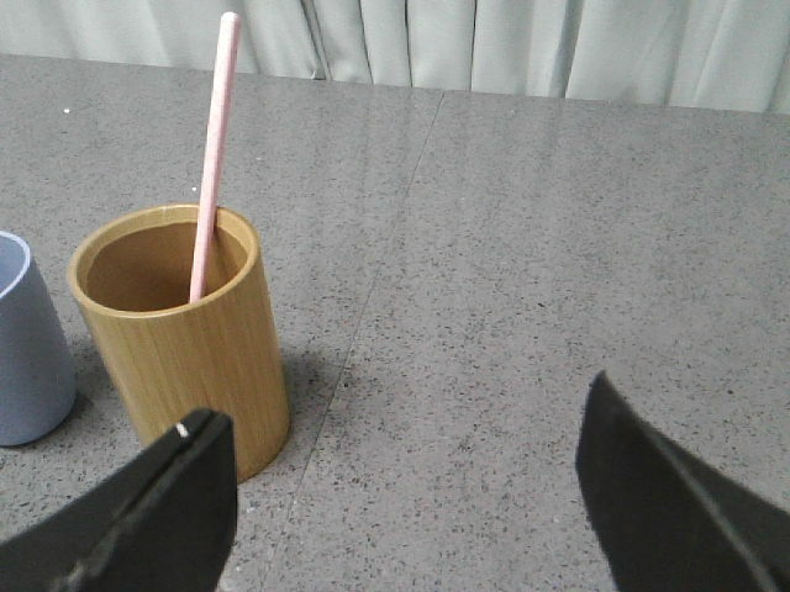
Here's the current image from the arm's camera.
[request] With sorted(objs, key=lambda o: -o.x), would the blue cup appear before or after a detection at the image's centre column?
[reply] After
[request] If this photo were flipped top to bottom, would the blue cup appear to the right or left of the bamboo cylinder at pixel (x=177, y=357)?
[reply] Left
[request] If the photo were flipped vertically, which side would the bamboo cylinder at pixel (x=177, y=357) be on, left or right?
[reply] Left
